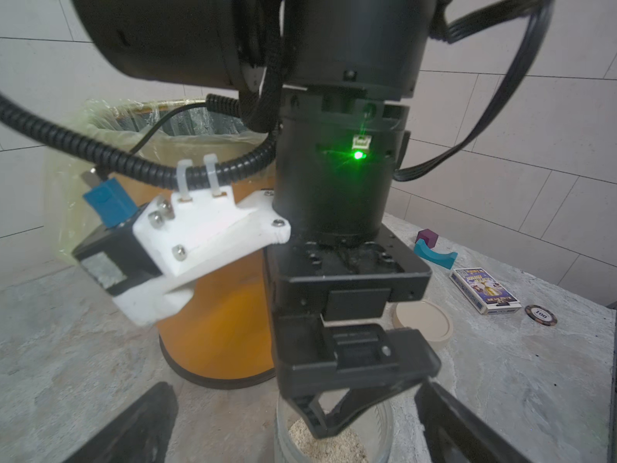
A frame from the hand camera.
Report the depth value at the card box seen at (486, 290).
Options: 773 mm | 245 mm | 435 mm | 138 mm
435 mm

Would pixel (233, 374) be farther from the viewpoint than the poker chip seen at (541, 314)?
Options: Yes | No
No

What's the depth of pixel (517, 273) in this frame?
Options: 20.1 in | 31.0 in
20.1 in

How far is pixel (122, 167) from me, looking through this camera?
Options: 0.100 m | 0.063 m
0.100 m

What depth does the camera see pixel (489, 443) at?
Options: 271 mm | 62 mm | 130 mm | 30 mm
62 mm

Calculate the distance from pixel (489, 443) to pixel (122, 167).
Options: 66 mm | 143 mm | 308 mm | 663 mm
143 mm

